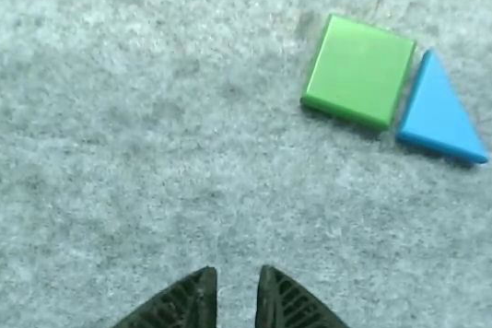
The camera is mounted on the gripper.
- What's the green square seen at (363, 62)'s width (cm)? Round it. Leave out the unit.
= 3
